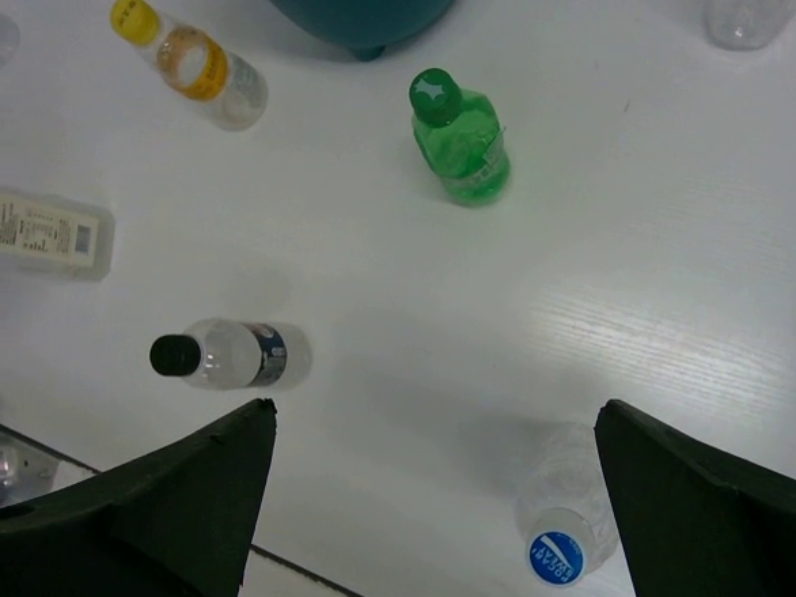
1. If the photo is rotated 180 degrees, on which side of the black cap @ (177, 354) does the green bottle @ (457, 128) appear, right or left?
Left.
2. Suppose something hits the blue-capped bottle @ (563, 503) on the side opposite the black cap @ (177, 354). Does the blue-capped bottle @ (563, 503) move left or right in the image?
Left.
